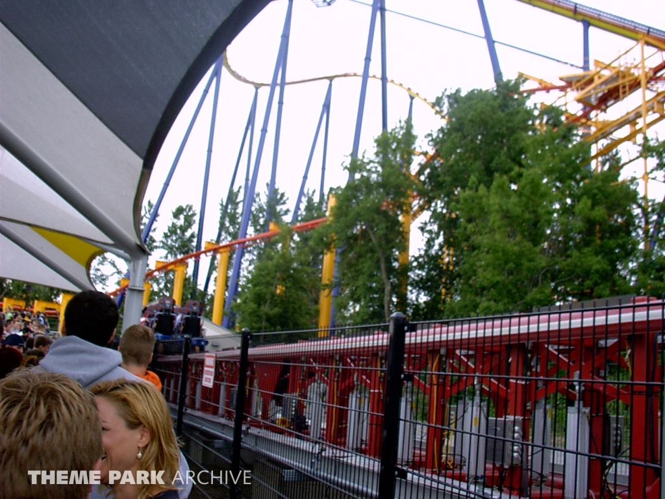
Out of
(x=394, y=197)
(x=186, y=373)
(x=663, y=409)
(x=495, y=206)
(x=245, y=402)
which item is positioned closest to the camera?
(x=663, y=409)

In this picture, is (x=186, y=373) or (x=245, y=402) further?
(x=186, y=373)

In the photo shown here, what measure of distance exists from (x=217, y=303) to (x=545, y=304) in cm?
1870

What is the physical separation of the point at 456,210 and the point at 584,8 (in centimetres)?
853

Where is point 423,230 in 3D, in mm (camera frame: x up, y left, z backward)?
(783, -3704, -26875)

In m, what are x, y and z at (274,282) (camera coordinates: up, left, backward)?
(-1.32, 2.35, -26.53)

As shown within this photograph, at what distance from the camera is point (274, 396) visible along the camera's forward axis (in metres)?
3.67

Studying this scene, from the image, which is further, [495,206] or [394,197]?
[394,197]

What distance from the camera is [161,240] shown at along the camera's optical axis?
48.7 meters

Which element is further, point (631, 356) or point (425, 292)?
point (425, 292)

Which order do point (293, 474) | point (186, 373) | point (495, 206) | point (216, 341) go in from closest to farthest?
1. point (293, 474)
2. point (186, 373)
3. point (216, 341)
4. point (495, 206)

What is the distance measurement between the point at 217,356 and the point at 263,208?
42.9 meters

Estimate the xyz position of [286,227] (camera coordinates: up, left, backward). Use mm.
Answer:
(895, 1884, -27047)

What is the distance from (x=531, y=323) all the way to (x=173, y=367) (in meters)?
5.81

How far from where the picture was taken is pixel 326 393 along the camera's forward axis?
310 cm

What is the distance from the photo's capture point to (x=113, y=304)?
2574 mm

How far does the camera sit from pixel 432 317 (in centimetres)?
2473

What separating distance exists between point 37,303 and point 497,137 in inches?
1030

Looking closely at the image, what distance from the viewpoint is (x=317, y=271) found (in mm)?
30578

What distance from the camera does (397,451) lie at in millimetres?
2523

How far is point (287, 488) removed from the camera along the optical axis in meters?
3.26

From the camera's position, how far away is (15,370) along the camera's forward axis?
156cm

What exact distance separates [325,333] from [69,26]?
6.98ft
